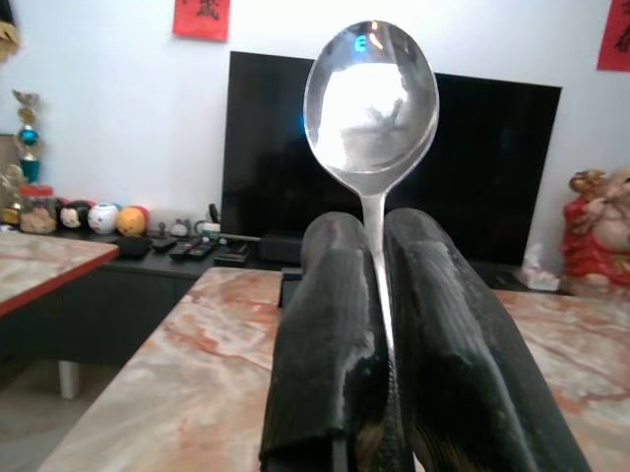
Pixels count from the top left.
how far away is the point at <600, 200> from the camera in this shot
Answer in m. 1.250 m
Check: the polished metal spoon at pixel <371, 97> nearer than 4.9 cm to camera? no
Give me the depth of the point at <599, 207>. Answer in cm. 123.8 cm
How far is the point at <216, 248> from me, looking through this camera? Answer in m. 1.431 m
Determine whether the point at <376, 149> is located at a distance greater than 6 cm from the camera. yes
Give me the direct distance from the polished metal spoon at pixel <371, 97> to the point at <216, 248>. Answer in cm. 136.7 cm
